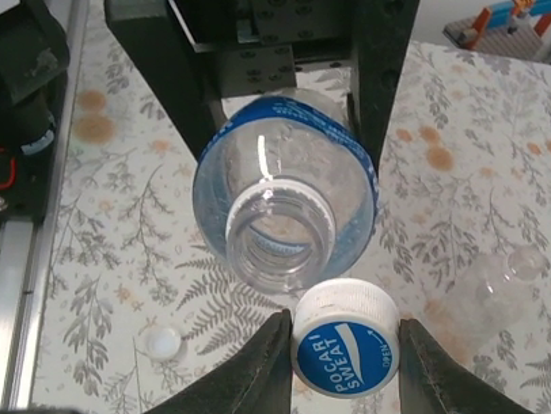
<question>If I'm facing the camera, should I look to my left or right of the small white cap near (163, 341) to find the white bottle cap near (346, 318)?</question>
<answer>left</answer>
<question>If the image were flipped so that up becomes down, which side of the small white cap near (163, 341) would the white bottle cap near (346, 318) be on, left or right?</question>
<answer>right</answer>
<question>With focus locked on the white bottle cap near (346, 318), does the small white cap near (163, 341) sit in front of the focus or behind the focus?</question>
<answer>behind the focus</answer>
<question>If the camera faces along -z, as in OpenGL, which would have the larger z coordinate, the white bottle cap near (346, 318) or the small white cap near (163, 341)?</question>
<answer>the white bottle cap</answer>
